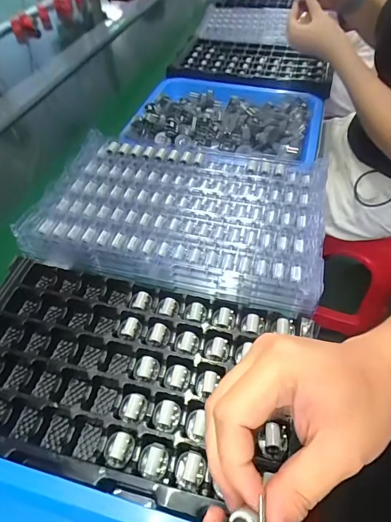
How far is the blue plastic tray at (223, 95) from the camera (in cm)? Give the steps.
Endpoints: (152, 91), (321, 135)
Physical size ~ 31.1 cm
Size in pixels = sqrt((321 - 152)**2 + (135 - 91)**2) = 175 px
Focal length ~ 340 px
Distance = focal length * physical size / size in pixels = 340 * 31.1 / 175 = 60.4 cm
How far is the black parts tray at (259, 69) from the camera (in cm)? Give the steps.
Endpoints: (170, 65), (330, 88)
Physical size ~ 36.8 cm
Size in pixels = sqrt((330 - 170)**2 + (88 - 65)**2) = 162 px
Distance = focal length * physical size / size in pixels = 340 * 36.8 / 162 = 77.2 cm
